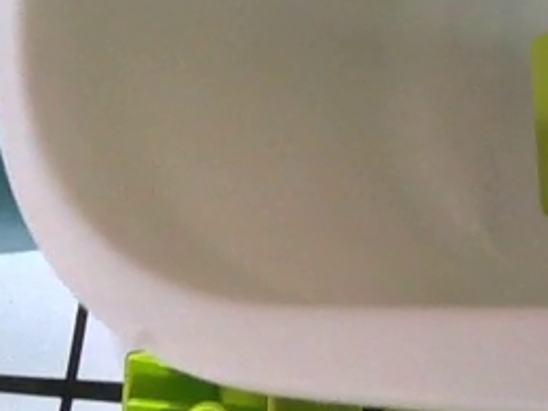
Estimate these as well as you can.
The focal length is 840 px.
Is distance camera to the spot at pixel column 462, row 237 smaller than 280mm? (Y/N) Y
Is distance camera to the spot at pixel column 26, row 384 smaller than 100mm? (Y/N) N
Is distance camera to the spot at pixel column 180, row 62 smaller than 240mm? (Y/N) Y
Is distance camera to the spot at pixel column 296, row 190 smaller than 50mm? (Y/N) N
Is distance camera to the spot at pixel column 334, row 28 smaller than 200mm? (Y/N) Y
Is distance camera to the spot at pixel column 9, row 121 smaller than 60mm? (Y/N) N
